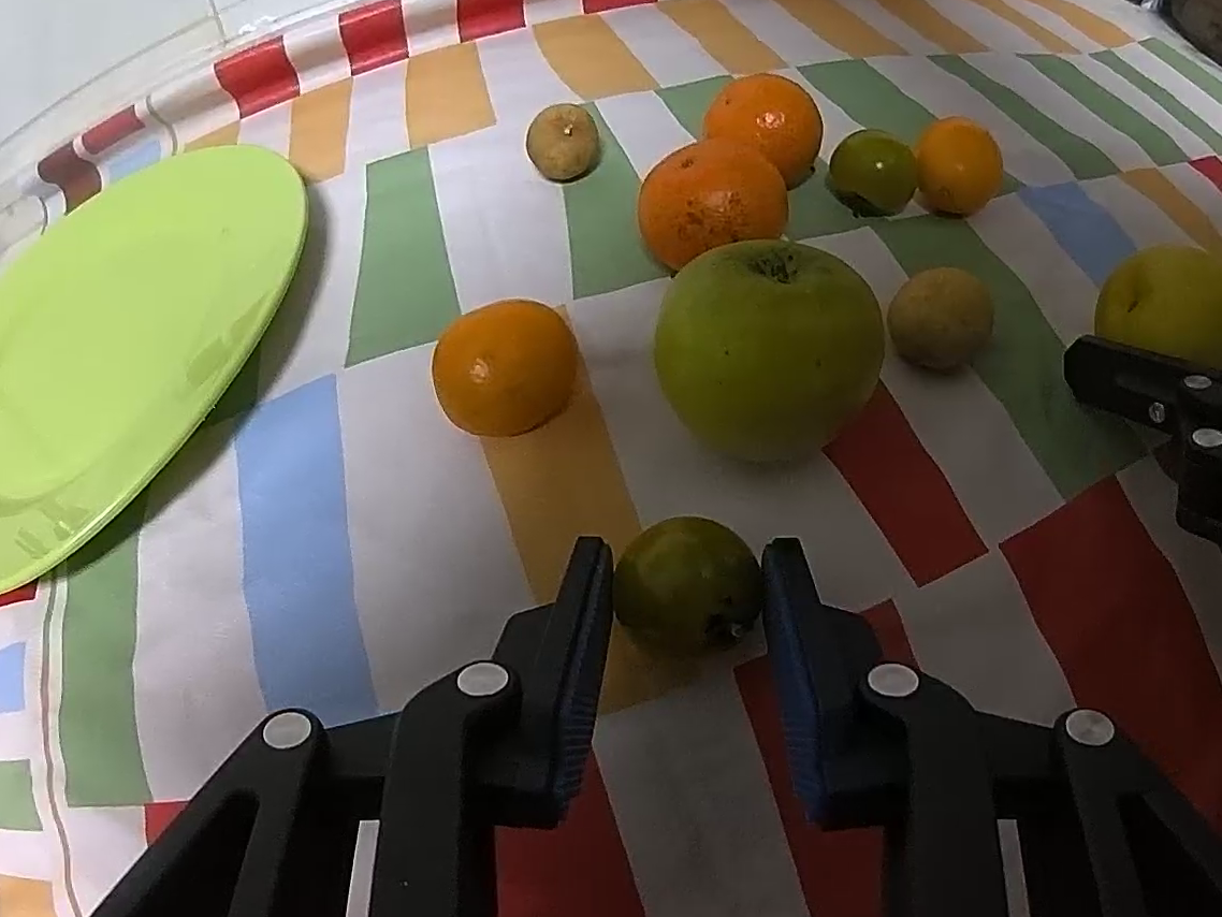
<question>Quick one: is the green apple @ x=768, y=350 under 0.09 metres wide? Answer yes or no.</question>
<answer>yes</answer>
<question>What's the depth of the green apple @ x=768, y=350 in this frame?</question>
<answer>4.9 inches</answer>
